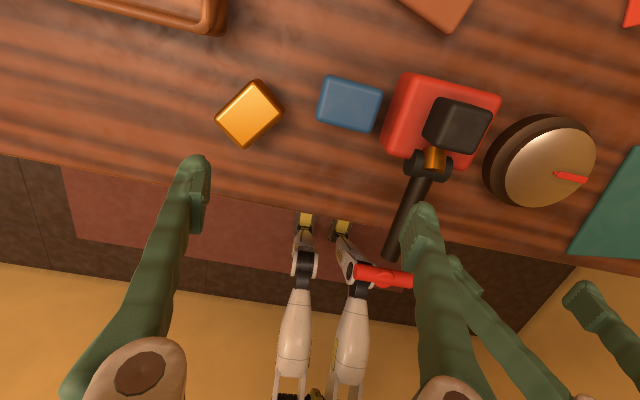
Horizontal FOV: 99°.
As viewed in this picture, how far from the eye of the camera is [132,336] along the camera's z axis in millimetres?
68

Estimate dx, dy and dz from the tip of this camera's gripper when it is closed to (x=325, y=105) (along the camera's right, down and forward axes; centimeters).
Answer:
(1.4, -14.3, 23.7)

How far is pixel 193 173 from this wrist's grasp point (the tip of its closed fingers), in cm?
7.1

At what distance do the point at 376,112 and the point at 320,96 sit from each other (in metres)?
0.09

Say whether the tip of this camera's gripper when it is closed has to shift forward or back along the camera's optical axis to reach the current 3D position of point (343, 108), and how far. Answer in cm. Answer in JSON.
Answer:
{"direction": "forward", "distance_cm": 23.9}

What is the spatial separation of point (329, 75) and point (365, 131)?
0.10 m

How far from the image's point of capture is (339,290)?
67.67 inches

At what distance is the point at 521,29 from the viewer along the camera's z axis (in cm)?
41.0

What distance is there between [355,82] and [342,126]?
0.07 meters

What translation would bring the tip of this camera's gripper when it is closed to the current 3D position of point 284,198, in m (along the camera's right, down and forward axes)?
(-0.065, -0.003, 0.369)

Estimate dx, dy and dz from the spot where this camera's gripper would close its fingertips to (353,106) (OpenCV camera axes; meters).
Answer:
(0.056, -0.142, 0.238)

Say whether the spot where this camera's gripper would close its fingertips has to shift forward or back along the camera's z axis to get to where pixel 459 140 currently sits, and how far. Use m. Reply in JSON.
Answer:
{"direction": "forward", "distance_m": 0.176}

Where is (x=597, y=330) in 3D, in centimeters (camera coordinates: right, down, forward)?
(24.0, 11.3, 23.6)

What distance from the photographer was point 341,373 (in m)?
0.84

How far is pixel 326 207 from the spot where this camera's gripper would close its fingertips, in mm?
380

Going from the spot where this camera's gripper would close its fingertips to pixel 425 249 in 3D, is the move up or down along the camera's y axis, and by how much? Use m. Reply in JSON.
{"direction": "down", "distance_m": 0.025}

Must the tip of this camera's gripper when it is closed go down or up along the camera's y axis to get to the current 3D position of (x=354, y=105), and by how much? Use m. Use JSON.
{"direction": "up", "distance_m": 0.143}

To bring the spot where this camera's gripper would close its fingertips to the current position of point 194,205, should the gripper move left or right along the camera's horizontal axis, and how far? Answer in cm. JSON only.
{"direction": "left", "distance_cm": 5.6}

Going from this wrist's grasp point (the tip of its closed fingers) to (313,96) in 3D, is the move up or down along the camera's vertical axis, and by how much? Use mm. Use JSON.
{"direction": "up", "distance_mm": 173}

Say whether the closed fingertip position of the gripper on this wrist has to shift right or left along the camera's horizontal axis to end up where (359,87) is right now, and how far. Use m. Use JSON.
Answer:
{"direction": "right", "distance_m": 0.064}
